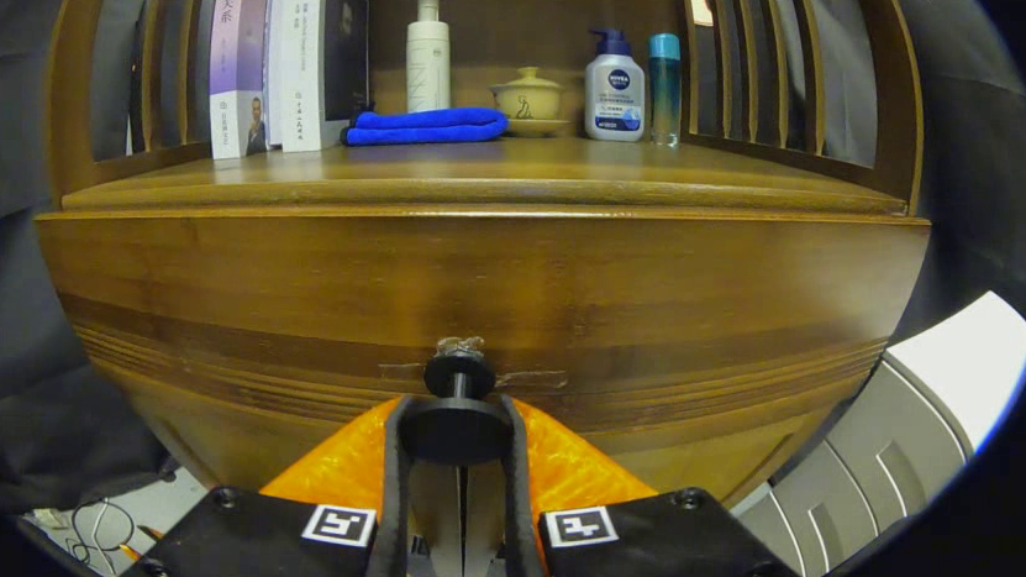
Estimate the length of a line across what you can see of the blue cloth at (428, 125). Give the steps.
Real size ≈ 13.2 cm
Edges: (348, 129), (506, 123)
Size in the image = √((506 − 348)² + (129 − 123)²) = 158 px
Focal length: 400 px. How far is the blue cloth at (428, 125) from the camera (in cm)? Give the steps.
Distance from the camera = focal length × real size ÷ size in the image = 400 × 13.2 ÷ 158 = 33.4 cm
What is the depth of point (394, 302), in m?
0.148
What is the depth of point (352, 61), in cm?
35.7
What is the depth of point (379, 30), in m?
0.423
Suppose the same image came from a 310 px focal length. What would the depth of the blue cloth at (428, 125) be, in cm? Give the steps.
Distance from the camera = focal length × real size ÷ size in the image = 310 × 13.2 ÷ 158 = 25.9 cm
